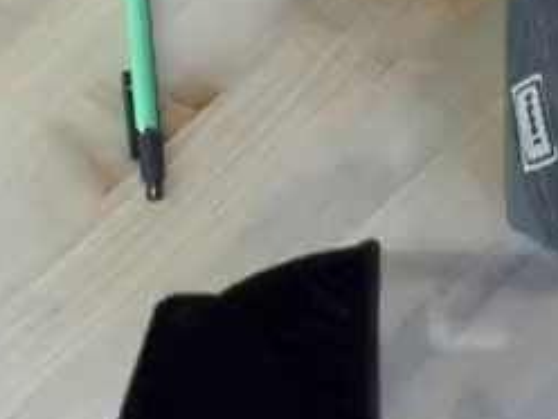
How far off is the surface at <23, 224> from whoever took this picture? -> 406 millimetres.
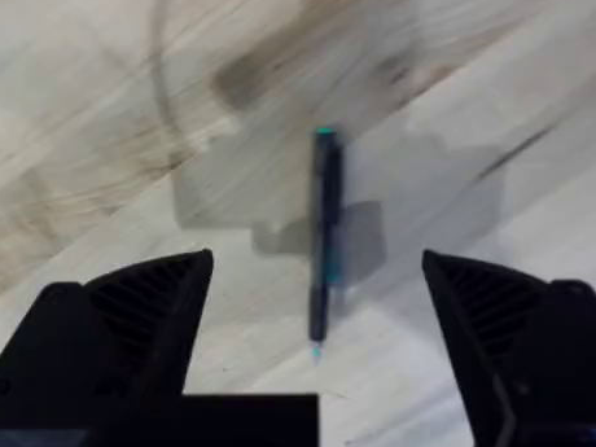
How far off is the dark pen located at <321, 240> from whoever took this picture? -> 275 millimetres.
